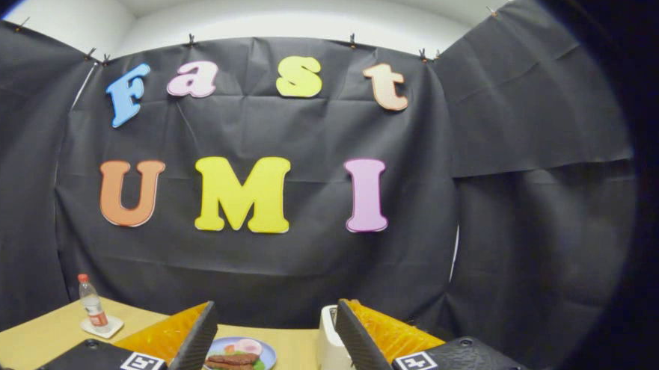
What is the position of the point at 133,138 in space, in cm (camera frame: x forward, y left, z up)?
(70.1, 75.3, 23.4)

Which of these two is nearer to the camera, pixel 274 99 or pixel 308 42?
pixel 274 99

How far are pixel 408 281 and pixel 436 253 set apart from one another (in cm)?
16.3

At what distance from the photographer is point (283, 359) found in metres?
0.46

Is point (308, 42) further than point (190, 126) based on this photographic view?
Yes

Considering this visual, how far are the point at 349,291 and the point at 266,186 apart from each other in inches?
20.94

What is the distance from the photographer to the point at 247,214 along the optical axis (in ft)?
2.54

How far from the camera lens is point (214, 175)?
30.07 inches

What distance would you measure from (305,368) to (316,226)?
20.70 inches

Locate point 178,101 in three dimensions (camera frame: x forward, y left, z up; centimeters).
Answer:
(77.4, 58.2, 40.6)

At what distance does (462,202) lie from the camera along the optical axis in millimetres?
842

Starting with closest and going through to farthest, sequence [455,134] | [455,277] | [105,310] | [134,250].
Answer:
[105,310] < [134,250] < [455,277] < [455,134]

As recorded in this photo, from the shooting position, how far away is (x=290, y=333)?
0.61 m

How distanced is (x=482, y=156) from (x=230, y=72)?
1055 mm

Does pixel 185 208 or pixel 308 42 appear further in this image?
pixel 308 42

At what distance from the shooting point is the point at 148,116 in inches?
28.77

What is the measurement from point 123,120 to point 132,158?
8.91 inches

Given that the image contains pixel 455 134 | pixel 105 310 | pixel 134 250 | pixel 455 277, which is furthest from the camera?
pixel 455 134

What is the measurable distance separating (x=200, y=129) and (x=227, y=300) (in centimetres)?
72.6

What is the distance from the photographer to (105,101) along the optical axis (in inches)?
26.37

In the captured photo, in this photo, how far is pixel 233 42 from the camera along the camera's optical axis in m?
0.89

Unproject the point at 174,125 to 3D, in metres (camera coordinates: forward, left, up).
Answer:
(0.756, 0.573, 0.278)

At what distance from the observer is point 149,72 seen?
0.75 m
